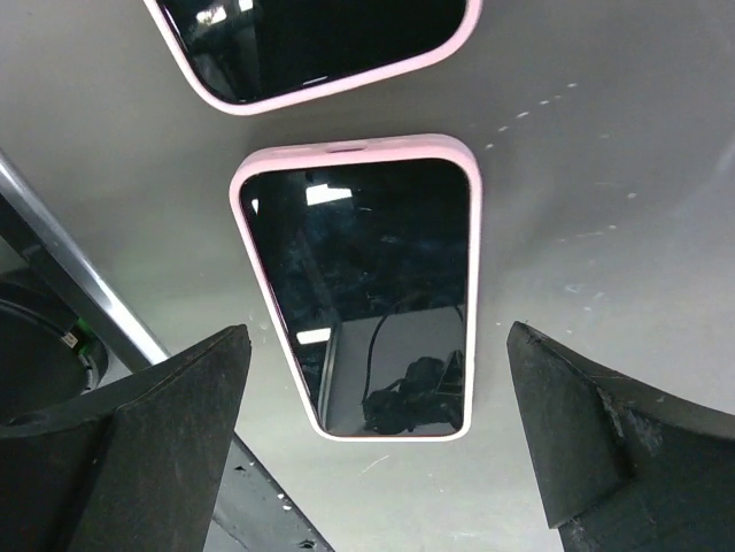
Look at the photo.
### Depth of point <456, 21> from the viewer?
10.1 cm.

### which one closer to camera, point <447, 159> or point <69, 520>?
Point <69, 520>.

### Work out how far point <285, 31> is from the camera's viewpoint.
10.5 cm.

